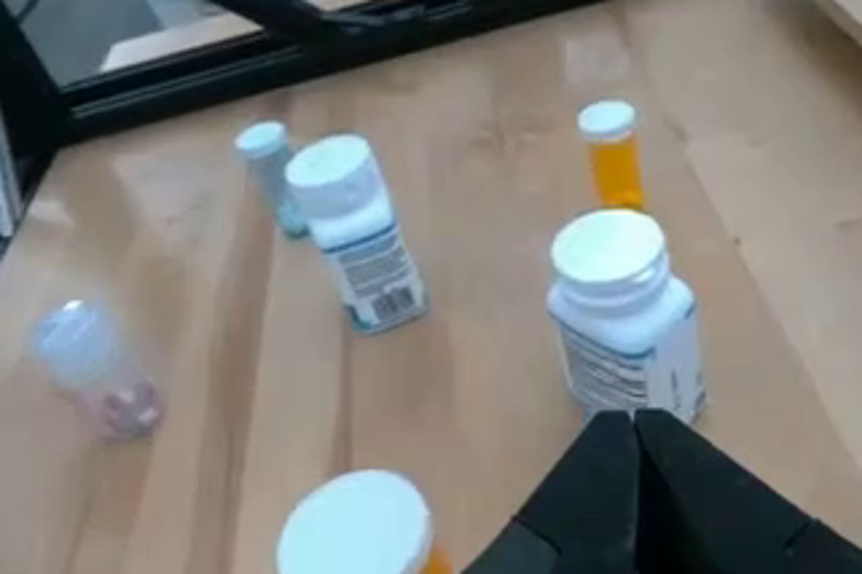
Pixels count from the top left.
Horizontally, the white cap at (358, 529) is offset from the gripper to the left.
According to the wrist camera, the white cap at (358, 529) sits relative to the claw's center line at 3.7 inches down.
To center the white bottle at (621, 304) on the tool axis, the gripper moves 0.6 inches to the right and 1.9 inches down.
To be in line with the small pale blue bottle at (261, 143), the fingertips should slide 6.2 inches to the left.
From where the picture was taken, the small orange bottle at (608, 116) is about 15.7 inches away.
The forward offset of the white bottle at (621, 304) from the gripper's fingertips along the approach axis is 6.8 inches.
